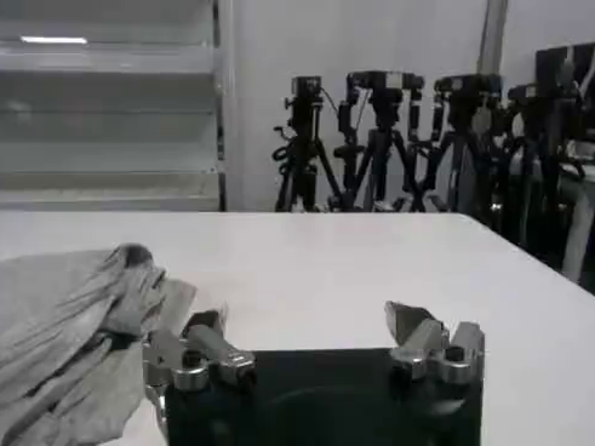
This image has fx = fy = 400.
more distant of the point at (310, 21) / the point at (222, 161) - The point at (310, 21)
closest to lens, the point at (481, 264) or the point at (90, 167) - The point at (481, 264)
depth reading for the point at (532, 119) - 1.33 m
direct distance the point at (481, 264)–the point at (150, 152) - 1.22 m
range to the point at (150, 152) - 1.43 m
depth of the point at (160, 63) - 1.07 m
